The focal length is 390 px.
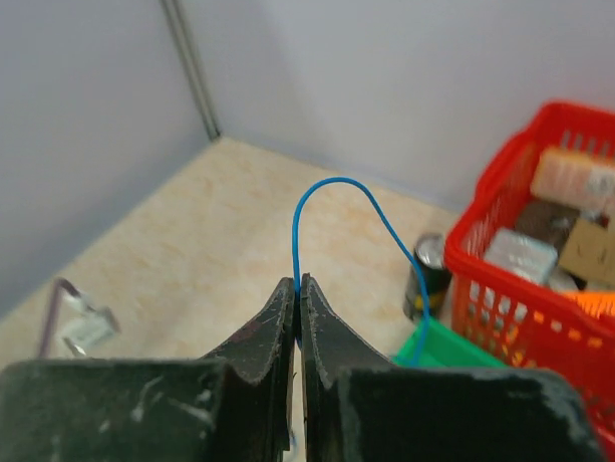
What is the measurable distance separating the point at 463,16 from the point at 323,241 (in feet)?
1.319

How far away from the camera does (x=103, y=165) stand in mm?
790

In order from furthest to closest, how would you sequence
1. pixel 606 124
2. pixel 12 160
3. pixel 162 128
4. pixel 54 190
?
1. pixel 162 128
2. pixel 54 190
3. pixel 12 160
4. pixel 606 124

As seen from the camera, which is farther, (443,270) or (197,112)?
(197,112)

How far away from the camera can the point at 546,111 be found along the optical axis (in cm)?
49.6

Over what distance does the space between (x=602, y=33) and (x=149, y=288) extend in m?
0.734

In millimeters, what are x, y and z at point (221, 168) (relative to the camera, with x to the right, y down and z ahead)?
(-194, -141, 887)

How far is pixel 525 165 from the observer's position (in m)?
0.496

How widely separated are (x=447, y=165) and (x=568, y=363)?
388mm

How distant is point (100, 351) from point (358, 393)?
68.5 centimetres

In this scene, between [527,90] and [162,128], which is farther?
[162,128]

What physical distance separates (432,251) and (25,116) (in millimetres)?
677

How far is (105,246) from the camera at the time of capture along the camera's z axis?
762 millimetres

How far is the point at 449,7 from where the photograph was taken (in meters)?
0.517

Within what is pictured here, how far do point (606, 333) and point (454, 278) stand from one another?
0.443ft

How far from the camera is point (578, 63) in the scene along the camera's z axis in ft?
1.564

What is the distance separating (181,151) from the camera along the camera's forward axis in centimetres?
94.3

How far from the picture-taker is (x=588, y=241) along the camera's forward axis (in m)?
0.463

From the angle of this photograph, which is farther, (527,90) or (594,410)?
(527,90)

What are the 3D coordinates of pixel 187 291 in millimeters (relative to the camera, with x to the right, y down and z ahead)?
(-205, 103, 669)

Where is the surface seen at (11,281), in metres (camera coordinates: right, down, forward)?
(-0.547, 0.094, 0.720)

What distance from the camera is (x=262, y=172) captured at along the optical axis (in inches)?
33.88

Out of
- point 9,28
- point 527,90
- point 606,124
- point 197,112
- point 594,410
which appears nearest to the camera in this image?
point 594,410
